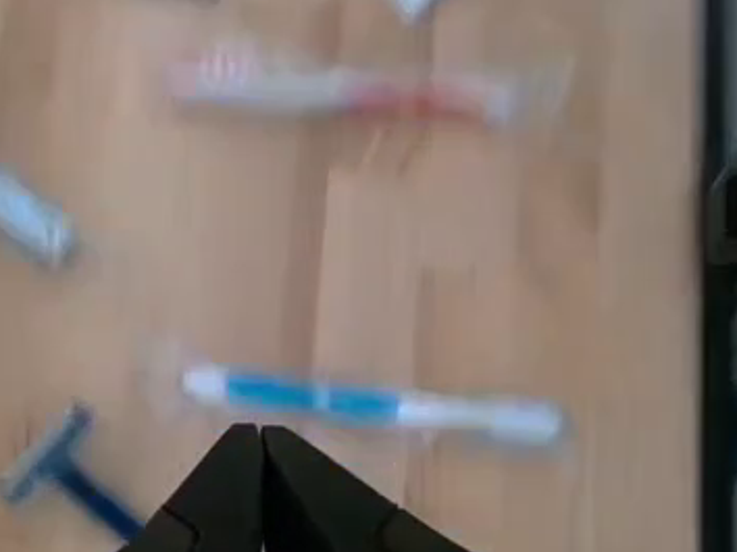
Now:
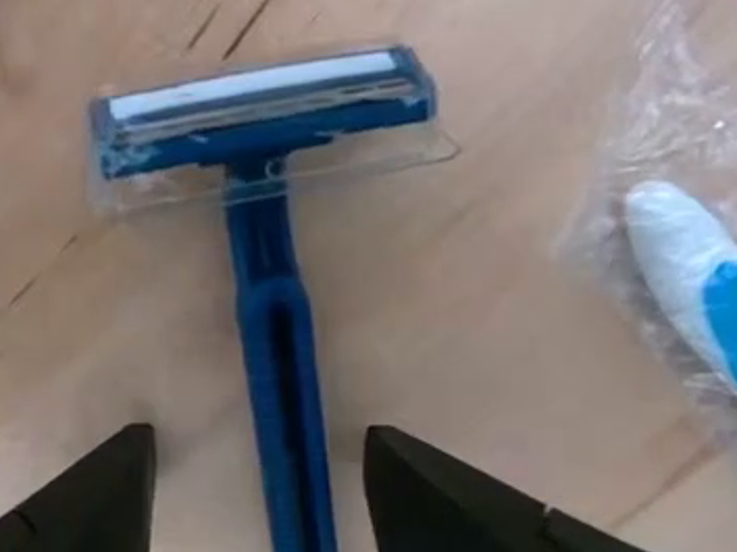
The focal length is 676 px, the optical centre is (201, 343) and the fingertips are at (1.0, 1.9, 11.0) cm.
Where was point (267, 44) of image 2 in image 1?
[38, 421]
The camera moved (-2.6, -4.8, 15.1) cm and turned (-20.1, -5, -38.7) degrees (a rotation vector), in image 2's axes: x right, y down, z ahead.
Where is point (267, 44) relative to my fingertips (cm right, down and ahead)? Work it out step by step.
In image 1: (38, 421)
Lens distortion: small
Corrected for the turn = (38, 421) rotated by (20.1, 5, 38.7) degrees = (156, 94)
Disparity in x = 156 − 267 = -111 px
Pixels from centre = 156 − 201 = -45 px
Depth = (focal length × move right − pixels from centre × move ahead) ÷ disparity = (676 × (-2.6) − (-45) × 15.1) ÷ (-111) = (-1757.6 − (-679.5)) ÷ (-111) = -1078.1 ÷ (-111) = 9.7 cm
Right of the camera = (x − centre x) × depth ÷ focal length = (267 − 201) × 9.7 ÷ 676 = 0.9 cm
Down from the camera = (y − centre y) × depth ÷ focal length = (44 − 343) × 9.7 ÷ 676 = -4.3 cm
Offset = (right, down, depth) − fingertips = (0.9, -4.3, 9.7) − (1.0, 1.9, 11.0) = (-0.1, -6.2, -1.3) cm
Between the fingers? no
